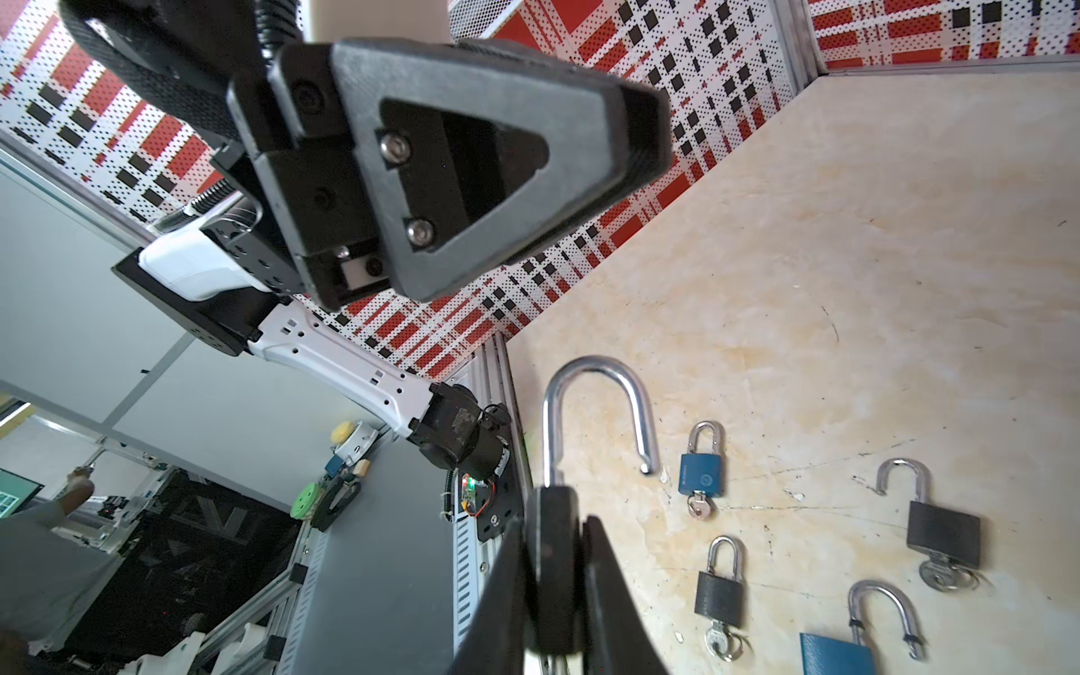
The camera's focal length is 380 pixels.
(1) How broad is the blue padlock at (699, 467)? Answer in centimetres. Answer in JSON.
Solution: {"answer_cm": 3.7}
(2) At what distance from the camera does the black padlock at (943, 530) appear? Answer in centimetres. Answer in JSON.
Solution: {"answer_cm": 24.0}
(3) What is the length of the blue padlock at (699, 467) at its widest or tallest, whichever is longer? Answer in centimetres. Answer in JSON.
Solution: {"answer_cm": 9.0}
(4) What's the camera depth reading for the blue padlock at (699, 467)? Answer in centimetres. Answer in JSON.
Solution: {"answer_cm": 35.7}
